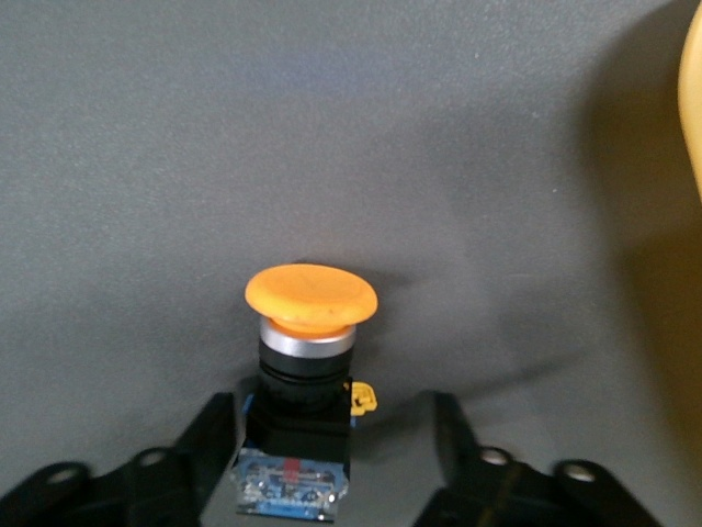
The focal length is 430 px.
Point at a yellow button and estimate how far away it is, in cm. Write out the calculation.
Location: (313, 301)
Endpoints: (247, 300), (376, 300)
Size in pixels = 376 − 247 = 129 px
True size ≈ 3.9 cm
Distance from the camera = focal length × true size / size in pixels = 430 × 3.9 / 129 = 13.0 cm
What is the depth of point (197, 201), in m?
0.140
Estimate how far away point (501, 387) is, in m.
0.157
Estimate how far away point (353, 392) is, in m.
0.149
